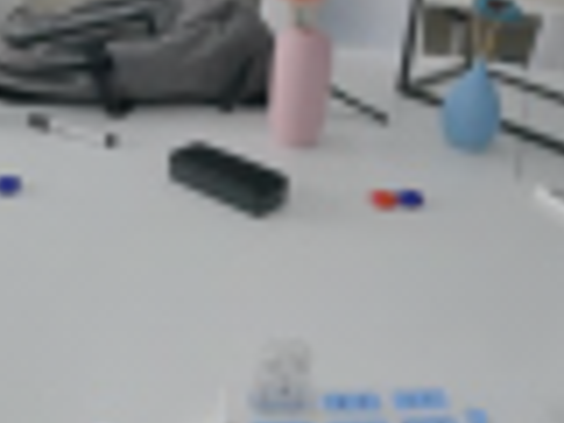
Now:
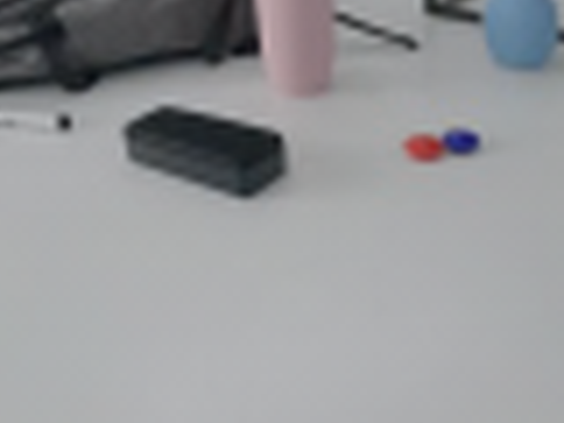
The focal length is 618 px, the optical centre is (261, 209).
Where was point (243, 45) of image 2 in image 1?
[250, 99]
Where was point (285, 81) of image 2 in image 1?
[285, 134]
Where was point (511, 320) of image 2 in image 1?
[428, 312]
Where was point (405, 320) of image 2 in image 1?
[361, 303]
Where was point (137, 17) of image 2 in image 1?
[173, 65]
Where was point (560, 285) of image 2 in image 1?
[464, 297]
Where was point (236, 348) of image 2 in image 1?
[254, 306]
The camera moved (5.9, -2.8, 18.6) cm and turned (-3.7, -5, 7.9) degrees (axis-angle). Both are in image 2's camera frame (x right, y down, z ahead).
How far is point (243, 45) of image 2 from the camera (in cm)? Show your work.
Same point in image 1: (250, 99)
Lens distortion: small
With the camera's turn undone = (250, 99) rotated by (3.7, 5, -7.9) degrees = (286, 56)
Disparity in x = 286 - 243 = 43 px
Pixels from centre = 286 - 261 = 25 px
Depth = (focal length * move right - pixels from centre * move ahead) / disparity = (618 * 5.9 - 25 * 18.6) / 43 = (3646.2 - 465) / 43 = 3181.2 / 43 = 74.0 cm
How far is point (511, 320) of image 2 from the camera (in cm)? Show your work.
Same point in image 1: (428, 312)
Lens distortion: too large to triangulate
Depth ≈ 30.9 cm
